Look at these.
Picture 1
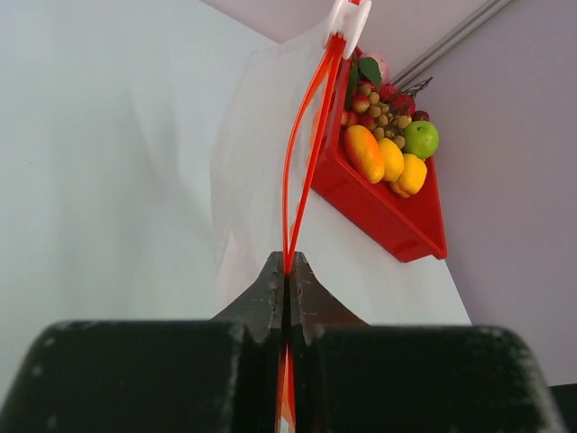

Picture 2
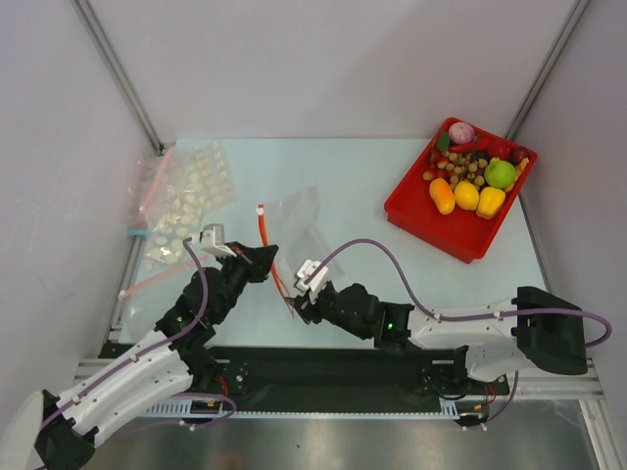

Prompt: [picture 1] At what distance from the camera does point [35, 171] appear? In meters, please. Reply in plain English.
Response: Roughly 0.288 m from the viewpoint.

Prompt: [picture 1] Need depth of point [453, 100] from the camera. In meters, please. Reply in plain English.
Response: Depth: 0.818 m.

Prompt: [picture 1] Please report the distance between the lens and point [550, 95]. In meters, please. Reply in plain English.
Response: Looks like 0.676 m.

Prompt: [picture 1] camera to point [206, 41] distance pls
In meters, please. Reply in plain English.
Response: Around 0.533 m.

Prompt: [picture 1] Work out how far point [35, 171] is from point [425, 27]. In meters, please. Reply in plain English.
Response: approx 0.793 m

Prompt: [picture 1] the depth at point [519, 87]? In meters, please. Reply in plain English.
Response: 0.716 m from the camera.

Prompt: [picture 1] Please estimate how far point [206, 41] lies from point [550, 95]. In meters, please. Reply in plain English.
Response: The distance is about 0.648 m.

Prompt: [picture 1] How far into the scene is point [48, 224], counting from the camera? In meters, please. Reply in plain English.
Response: 0.277 m, roughly.

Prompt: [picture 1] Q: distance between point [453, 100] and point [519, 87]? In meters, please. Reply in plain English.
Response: About 0.136 m.

